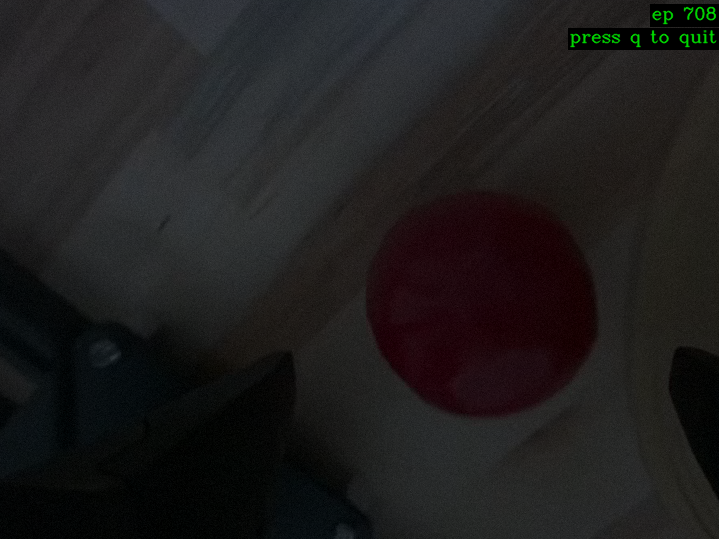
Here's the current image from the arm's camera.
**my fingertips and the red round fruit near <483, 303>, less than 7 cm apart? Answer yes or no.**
yes

